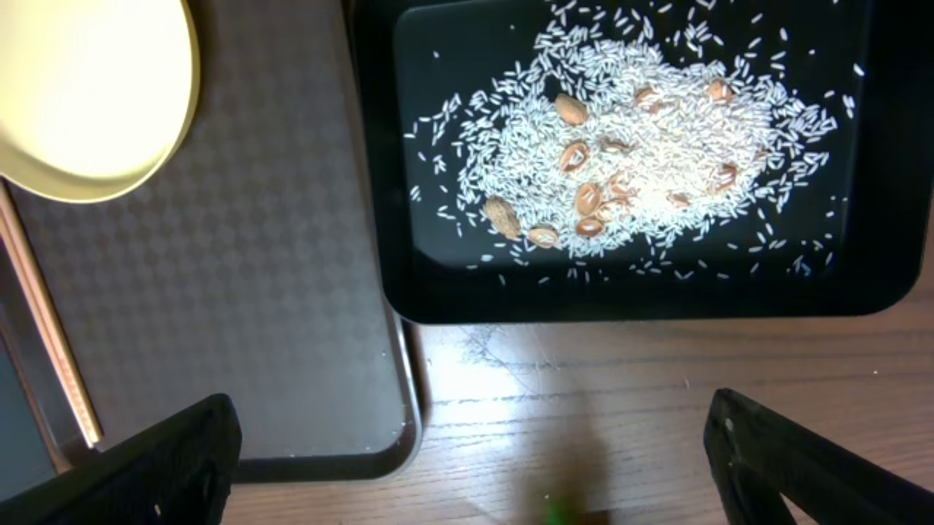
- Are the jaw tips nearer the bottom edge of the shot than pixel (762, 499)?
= no
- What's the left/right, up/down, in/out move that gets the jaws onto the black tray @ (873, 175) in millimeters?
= right 216, then up 9, then forward 174
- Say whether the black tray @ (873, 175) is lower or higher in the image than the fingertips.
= higher
